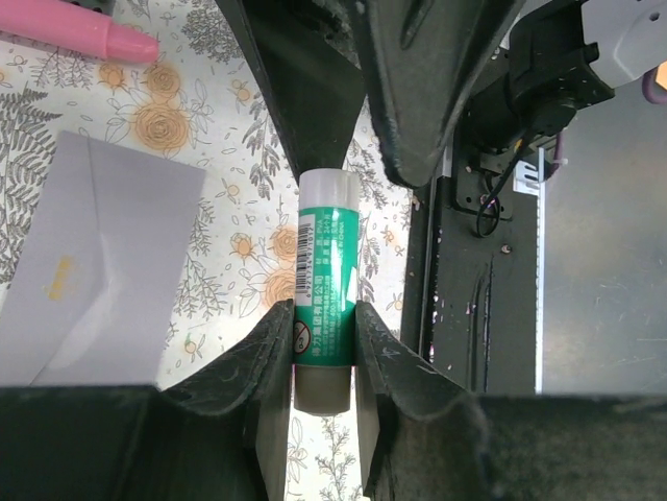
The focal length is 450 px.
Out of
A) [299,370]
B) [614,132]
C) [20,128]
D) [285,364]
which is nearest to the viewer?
[285,364]

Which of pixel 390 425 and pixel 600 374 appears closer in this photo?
pixel 390 425

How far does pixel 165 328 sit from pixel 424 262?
23.9 cm

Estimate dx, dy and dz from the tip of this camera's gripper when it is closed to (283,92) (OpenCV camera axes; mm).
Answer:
(-13, -73, 0)

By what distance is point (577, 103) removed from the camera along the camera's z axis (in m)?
0.357

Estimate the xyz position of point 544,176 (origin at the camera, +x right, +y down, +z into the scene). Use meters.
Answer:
(0.234, -0.082, 0.498)

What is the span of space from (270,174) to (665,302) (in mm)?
486

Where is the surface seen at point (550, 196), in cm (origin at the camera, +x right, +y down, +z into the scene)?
(24.0, -5.9, 49.5)

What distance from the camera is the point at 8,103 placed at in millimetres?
332

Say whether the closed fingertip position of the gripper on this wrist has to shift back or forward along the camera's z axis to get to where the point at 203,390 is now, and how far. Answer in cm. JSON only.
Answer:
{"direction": "back", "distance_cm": 7.4}

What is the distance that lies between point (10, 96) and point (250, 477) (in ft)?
1.251

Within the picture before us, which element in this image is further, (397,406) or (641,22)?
(641,22)

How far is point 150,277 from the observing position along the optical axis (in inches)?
13.49

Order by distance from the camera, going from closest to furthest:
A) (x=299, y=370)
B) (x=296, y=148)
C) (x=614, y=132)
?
(x=299, y=370) → (x=296, y=148) → (x=614, y=132)

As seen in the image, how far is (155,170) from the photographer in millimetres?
359

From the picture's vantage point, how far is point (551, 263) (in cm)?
47.7

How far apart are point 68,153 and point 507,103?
37.2cm

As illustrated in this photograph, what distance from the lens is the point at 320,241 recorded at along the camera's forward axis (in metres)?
0.135

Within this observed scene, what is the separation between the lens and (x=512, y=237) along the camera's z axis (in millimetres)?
463

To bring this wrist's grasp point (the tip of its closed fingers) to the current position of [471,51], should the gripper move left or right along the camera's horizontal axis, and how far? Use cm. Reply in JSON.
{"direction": "right", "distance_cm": 4.0}

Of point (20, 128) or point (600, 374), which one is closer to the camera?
point (20, 128)

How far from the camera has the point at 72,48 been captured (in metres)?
0.341

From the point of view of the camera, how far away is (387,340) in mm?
106

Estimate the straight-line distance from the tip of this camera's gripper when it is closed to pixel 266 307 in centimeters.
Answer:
22.7

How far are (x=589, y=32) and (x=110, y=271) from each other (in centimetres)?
39.5

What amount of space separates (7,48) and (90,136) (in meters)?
0.088

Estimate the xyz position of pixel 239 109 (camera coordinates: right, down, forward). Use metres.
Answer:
(-0.083, -0.124, 0.393)
